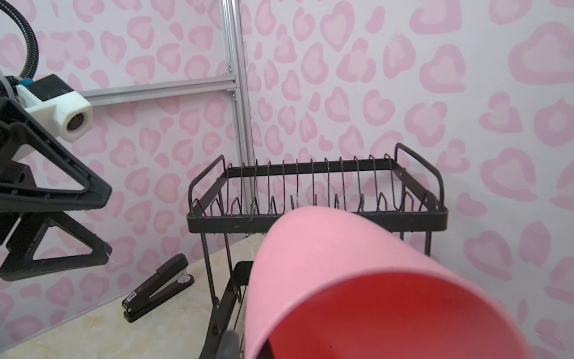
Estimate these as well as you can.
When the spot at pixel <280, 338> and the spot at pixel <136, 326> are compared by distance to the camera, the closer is the spot at pixel <280, 338>.
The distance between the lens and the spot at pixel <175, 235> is 742 millimeters.
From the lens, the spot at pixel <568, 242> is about 405 millimeters away.
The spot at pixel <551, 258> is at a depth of 420 millimeters.
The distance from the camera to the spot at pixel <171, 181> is 712 millimeters.
